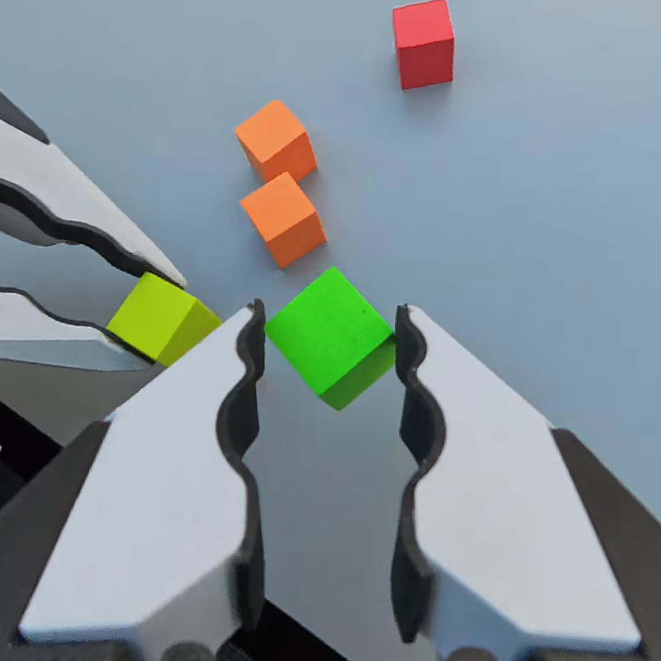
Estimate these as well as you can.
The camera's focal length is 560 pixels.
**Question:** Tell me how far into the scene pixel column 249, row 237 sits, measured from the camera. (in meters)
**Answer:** Its depth is about 0.269 metres.

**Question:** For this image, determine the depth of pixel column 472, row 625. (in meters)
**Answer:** Somewhere near 0.066 metres.

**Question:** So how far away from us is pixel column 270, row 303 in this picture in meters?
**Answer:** The camera is 0.255 metres from pixel column 270, row 303.

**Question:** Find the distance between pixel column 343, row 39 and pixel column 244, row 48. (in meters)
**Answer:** 0.055 metres or so.

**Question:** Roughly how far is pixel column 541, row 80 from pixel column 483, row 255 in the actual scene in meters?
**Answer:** roughly 0.098 metres

